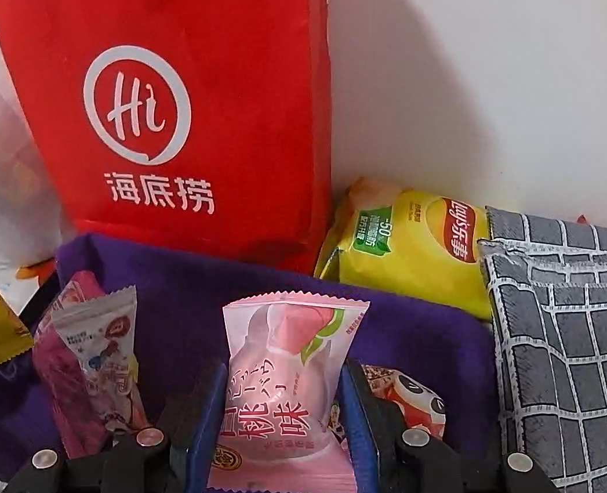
How far into the scene is pixel <331, 325>, counting from the camera? Use a full sentence.
Pixel <331, 325> sits 10.7 centimeters from the camera.
How far into the scene is pixel <188, 71>, counting from the camera? Use a full sentence.
Pixel <188, 71> sits 16.7 centimeters from the camera.
How far into the scene is pixel <144, 413>, counting from the camera? Use a full sentence.
Pixel <144, 413> sits 16.6 centimeters from the camera.
How far into the scene is pixel <490, 174>, counting from the camera? Use a full sentence.
Pixel <490, 174> sits 29.2 centimeters from the camera.
How far into the scene is pixel <507, 333>, counting from the camera? Use a full sentence.
Pixel <507, 333> sits 18.3 centimeters from the camera.
How far into the scene is pixel <185, 271>, counting from the camera? Use a full sentence.
Pixel <185, 271> sits 26.5 centimeters from the camera.
Work out how far pixel <130, 273> is from the camera's viewpoint. Use a full sentence.
The scene depth at pixel <130, 273> is 27.6 centimeters.
